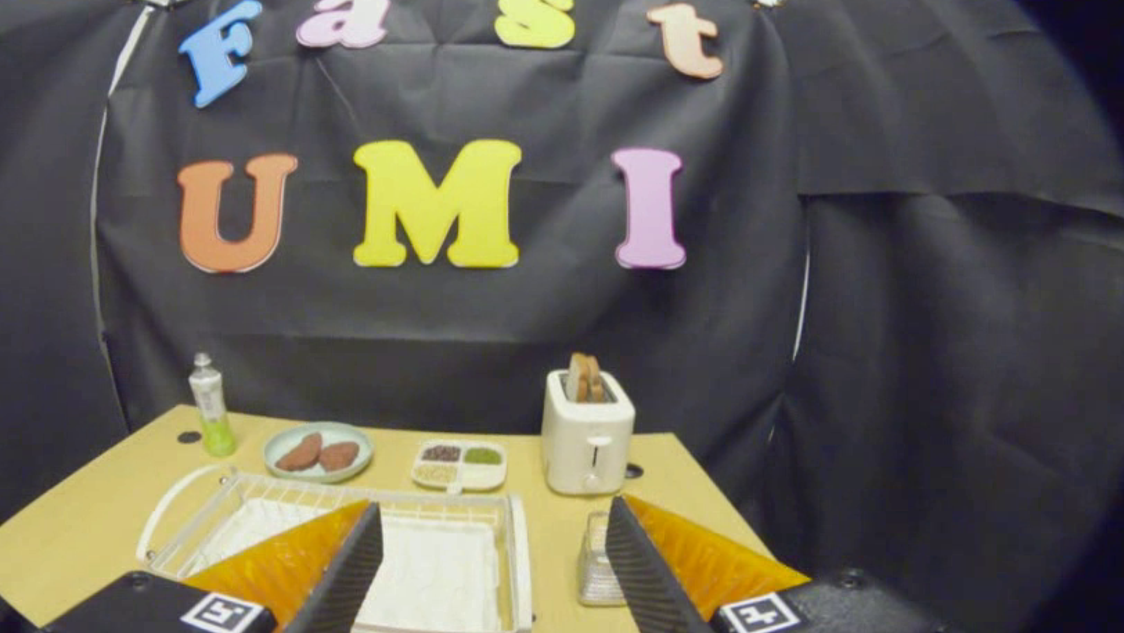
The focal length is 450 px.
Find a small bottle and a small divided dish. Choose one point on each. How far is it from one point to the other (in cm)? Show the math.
Small bottle: pixel (206, 380), depth ≈ 64.0 cm
Small divided dish: pixel (460, 466), depth ≈ 72.0 cm
Gap in the image plane ≈ 46.3 cm
Depth gap = 72.0 - 64.0 = 8.0 cm
Total distance = sqrt(gap in the image plane^2 + depth gap^2) = sqrt(46.3^2 + 8.0^2) = 47.0 cm
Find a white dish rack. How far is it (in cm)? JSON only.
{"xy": [447, 597], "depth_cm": 41.0}
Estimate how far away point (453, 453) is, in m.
0.76
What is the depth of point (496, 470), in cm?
70.8
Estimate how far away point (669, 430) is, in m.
1.00
